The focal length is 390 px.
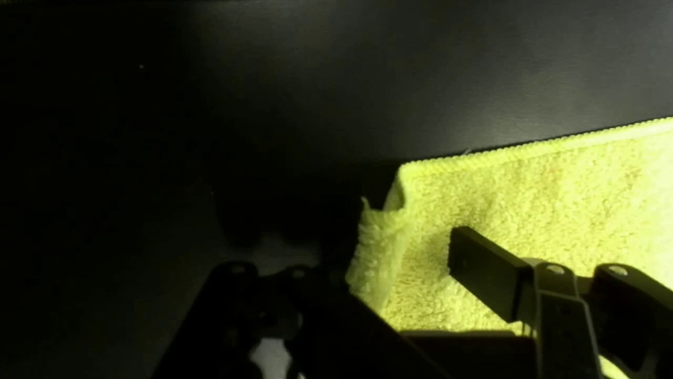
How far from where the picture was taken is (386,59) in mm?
142

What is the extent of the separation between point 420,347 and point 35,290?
144mm

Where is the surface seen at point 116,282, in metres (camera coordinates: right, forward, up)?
(-0.085, 0.149, -0.035)

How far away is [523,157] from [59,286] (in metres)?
0.19

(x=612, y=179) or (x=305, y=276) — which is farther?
(x=612, y=179)

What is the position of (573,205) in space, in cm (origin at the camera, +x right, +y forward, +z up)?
(10.2, 16.7, -0.6)

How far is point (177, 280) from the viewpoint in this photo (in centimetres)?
15.3

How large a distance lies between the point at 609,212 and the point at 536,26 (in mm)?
88

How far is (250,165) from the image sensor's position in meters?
0.14

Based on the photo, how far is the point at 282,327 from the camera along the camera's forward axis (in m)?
0.12

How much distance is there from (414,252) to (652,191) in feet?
0.36

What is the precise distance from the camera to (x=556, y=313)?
0.308 ft

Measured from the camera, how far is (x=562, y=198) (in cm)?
16.5

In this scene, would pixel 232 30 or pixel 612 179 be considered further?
pixel 612 179

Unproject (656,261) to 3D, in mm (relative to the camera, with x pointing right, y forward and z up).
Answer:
(150, 181, -33)

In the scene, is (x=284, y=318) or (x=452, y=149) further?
(x=452, y=149)

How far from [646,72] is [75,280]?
0.24 m

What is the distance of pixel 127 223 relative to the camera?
0.472 ft

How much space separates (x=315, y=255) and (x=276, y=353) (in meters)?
0.06

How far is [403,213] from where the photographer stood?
0.497ft

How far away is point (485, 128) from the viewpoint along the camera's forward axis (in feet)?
0.51
